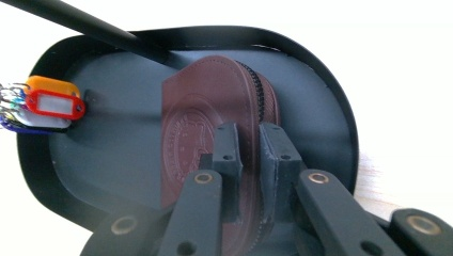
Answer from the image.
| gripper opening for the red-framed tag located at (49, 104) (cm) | 1.9 |
